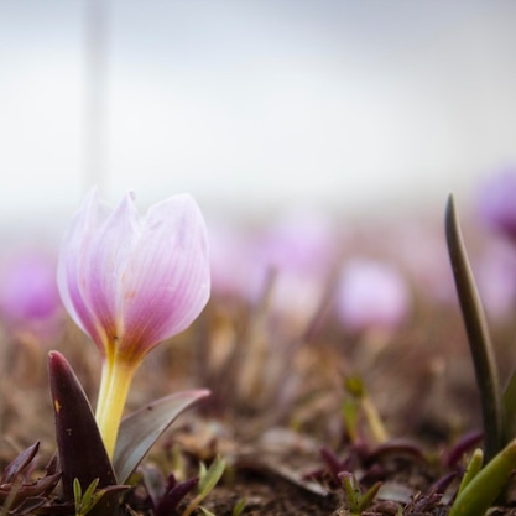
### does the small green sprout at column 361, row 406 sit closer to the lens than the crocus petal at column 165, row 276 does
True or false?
False

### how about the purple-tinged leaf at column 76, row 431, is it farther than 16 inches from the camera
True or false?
False

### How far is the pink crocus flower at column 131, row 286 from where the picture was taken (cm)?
Estimated at 23.3 centimetres.

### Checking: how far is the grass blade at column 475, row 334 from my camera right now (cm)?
I'd say 24.9 centimetres.

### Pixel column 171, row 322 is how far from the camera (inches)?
Looks like 9.3 inches.

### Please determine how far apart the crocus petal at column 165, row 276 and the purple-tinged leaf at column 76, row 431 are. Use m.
Straight line: 0.038 metres.

